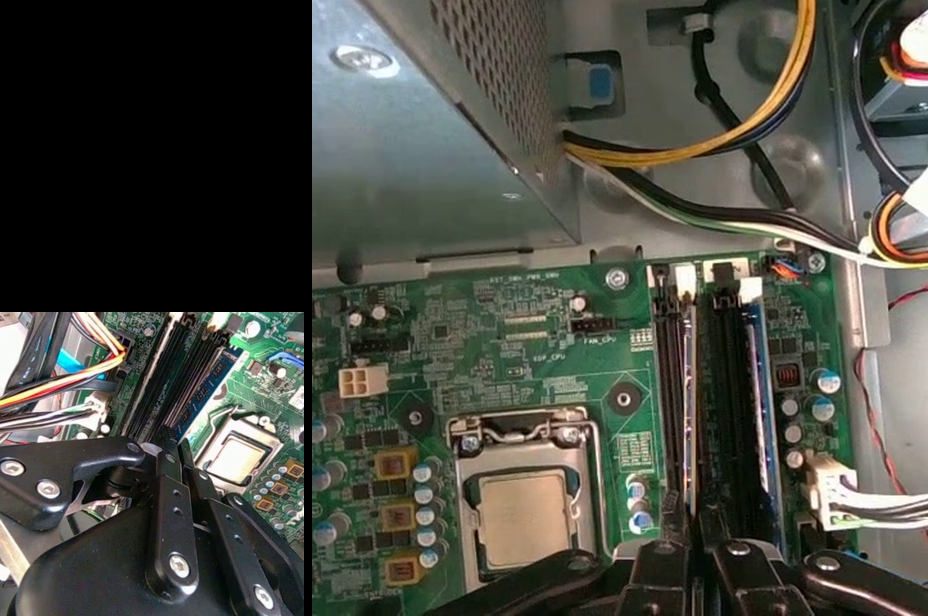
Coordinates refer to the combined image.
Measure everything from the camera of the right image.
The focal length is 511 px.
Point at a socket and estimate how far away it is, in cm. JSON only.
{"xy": [522, 514], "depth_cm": 17.7}
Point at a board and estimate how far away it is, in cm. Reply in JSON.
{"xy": [510, 322], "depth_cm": 18.5}
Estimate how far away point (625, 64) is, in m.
0.20
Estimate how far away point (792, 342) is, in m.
0.19
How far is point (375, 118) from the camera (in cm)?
7.2
